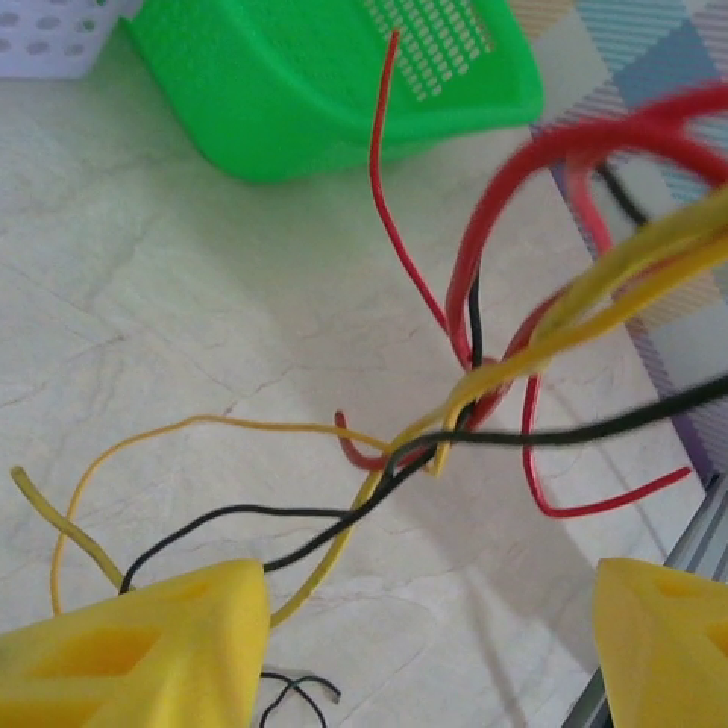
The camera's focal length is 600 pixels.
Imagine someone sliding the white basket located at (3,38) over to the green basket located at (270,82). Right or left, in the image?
Right.
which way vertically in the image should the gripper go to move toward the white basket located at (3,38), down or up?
Up.
